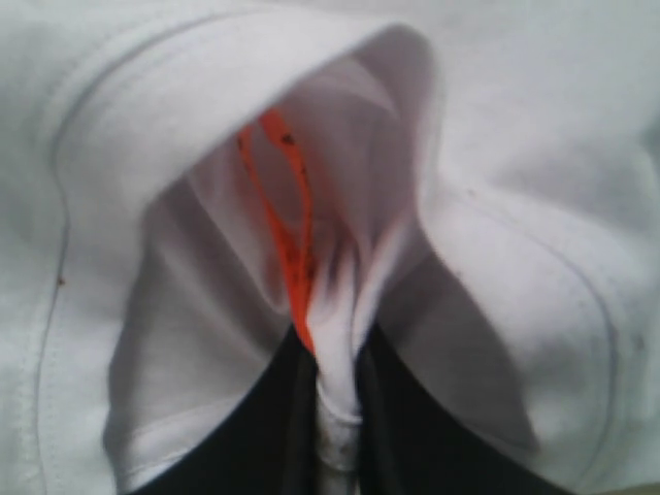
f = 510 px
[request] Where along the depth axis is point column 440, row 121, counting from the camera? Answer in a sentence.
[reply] The distance from the camera to point column 440, row 121 is 107 millimeters.
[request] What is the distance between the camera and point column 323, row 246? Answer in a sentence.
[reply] The distance from the camera to point column 323, row 246 comes out to 113 millimeters.
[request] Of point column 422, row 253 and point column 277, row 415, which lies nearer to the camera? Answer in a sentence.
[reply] In the depth comparison of point column 422, row 253 and point column 277, row 415, the closer one is point column 277, row 415.
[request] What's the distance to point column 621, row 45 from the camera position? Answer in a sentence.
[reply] Measured from the camera, point column 621, row 45 is 106 millimeters away.
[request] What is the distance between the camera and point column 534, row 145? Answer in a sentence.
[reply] The estimated depth of point column 534, row 145 from the camera is 108 millimeters.
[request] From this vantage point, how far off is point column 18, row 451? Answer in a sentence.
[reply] The z-distance from the camera to point column 18, row 451 is 123 millimeters.
